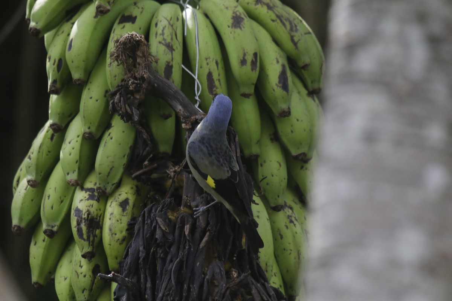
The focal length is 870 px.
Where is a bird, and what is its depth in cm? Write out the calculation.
Location: (221, 169)
Edge pixels: (213, 100), (255, 253)
Size in the image = √((255 - 213)² + (253 - 100)²) = 159 px
Real size ≈ 16.5 cm
Depth = focal length × real size / size in the image = 870 × 16.5 / 159 = 90.3 cm
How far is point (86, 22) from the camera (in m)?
0.968
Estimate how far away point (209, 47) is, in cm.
96.2
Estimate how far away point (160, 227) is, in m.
0.852
